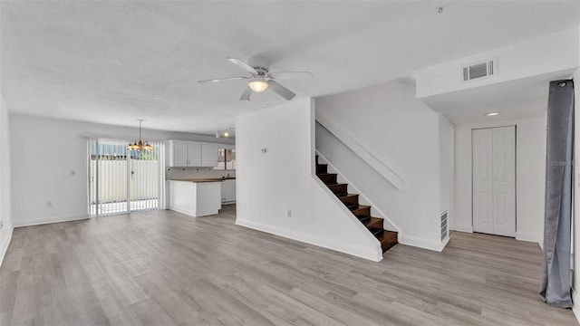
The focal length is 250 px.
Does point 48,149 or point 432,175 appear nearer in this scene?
point 432,175

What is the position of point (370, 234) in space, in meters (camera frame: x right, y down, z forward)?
(1.15, 1.02, 3.61)

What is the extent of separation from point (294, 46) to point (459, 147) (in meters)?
4.21

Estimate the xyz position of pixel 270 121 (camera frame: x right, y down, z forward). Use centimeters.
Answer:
(-39, -82, 500)

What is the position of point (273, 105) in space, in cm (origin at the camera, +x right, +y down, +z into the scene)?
(-32, -109, 480)

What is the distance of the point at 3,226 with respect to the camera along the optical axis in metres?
3.93

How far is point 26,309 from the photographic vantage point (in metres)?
2.31

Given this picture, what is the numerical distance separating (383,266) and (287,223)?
1.89m

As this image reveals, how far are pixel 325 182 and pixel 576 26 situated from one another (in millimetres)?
3550

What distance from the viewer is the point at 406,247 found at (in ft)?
12.9

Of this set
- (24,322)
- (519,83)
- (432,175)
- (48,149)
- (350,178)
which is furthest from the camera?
(48,149)

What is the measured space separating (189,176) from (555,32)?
28.1 feet

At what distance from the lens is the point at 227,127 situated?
7.11 m

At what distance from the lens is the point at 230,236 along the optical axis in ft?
15.3

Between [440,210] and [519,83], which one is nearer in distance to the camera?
[519,83]

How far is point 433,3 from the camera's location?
1820mm

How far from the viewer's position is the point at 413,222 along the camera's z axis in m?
4.06

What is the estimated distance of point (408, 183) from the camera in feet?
13.5

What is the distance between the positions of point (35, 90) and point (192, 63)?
2.73 metres

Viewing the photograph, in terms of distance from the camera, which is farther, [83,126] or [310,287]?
[83,126]

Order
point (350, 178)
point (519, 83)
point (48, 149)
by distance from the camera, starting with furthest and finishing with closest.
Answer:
point (48, 149)
point (350, 178)
point (519, 83)

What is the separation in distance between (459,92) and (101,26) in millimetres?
3562

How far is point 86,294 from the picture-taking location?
8.38ft
